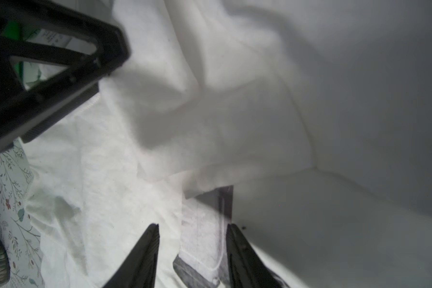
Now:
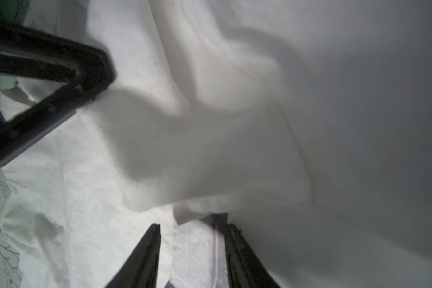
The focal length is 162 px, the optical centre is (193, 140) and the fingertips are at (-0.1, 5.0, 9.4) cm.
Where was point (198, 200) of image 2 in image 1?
[206, 171]
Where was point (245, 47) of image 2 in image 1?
[248, 22]
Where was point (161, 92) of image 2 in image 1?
[174, 67]
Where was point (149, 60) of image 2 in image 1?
[162, 36]
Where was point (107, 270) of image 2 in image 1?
[119, 247]
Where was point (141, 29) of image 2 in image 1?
[155, 8]
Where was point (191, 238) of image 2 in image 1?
[199, 213]
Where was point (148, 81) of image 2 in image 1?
[161, 57]
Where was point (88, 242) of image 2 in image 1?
[102, 221]
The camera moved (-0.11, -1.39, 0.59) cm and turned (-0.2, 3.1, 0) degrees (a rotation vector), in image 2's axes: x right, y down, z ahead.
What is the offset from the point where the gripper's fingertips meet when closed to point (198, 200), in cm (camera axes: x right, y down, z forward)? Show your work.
Same point in image 1: (206, 171)
Lens distortion: small, but non-square pixels can throw off triangulation
Depth ≈ 9.5 cm
Right of the camera ≈ 0.3 cm
Down from the camera ≈ 3.3 cm
From the fingertips = (right, down, depth) - fingertips = (0.3, 3.3, 9.5) - (-0.1, 5.0, 9.4) = (0.4, -1.7, 0.1) cm
Between the fingers? maybe
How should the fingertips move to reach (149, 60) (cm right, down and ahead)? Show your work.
Same point in image 1: (162, 36)
Lens distortion: small, but non-square pixels can throw off triangulation
Depth ≈ 8.8 cm
Right of the camera ≈ -2.4 cm
Down from the camera ≈ -4.1 cm
From the fingertips = (right, down, depth) - fingertips = (-2.4, -4.1, 8.8) - (-0.1, 5.0, 9.4) = (-2.3, -9.1, -0.6) cm
Between the fingers? no
